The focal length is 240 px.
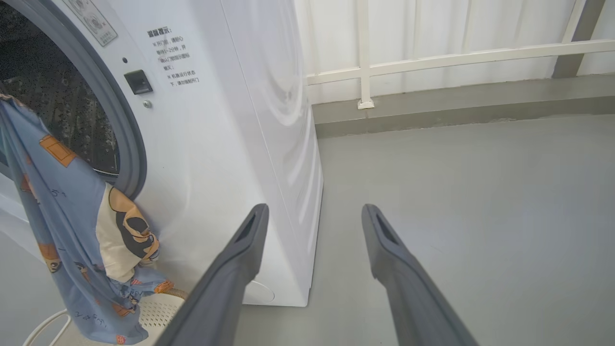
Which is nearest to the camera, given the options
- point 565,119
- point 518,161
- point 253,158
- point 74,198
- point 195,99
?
point 195,99

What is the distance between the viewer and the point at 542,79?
0.928 metres

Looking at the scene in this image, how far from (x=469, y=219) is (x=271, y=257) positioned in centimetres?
48.4

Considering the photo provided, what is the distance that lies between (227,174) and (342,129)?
29.93 inches

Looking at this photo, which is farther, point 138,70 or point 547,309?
point 547,309

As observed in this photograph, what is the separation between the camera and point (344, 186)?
2.412ft

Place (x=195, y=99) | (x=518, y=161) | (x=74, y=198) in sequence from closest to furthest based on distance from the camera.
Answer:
(x=195, y=99) → (x=74, y=198) → (x=518, y=161)

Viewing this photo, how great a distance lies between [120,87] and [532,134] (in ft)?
3.578

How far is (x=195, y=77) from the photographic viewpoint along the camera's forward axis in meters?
0.203

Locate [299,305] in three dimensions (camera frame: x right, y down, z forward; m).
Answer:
(-0.017, 0.254, 0.438)

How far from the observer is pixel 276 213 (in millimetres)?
313

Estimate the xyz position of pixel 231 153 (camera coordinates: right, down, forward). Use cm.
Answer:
(-8.1, -1.9, 24.6)

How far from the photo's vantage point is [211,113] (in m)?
0.221

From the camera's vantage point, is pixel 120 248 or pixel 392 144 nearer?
pixel 120 248

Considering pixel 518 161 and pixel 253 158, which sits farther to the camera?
pixel 518 161

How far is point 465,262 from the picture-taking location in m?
0.473

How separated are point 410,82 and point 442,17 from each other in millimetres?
257

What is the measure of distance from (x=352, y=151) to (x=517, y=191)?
0.495 m

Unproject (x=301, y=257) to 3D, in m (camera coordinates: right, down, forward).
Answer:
(-0.012, 0.158, 0.429)

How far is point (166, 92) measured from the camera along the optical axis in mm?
214

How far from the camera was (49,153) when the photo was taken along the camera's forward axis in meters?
0.270

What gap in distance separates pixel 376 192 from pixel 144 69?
611mm

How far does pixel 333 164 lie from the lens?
0.846 meters
